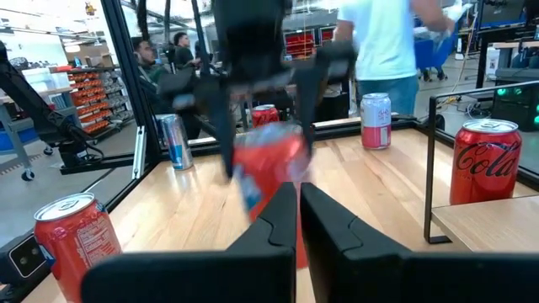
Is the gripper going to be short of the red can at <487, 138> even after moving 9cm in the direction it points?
yes
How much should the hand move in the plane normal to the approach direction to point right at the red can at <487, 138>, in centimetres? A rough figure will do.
24 right and 4 down
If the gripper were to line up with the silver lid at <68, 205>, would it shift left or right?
left
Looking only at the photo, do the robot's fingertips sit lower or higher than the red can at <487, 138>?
lower
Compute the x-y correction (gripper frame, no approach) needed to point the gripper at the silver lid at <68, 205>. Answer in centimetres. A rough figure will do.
22 left and 9 down
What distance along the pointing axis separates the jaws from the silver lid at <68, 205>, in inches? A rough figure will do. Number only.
6
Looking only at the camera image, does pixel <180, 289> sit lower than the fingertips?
yes
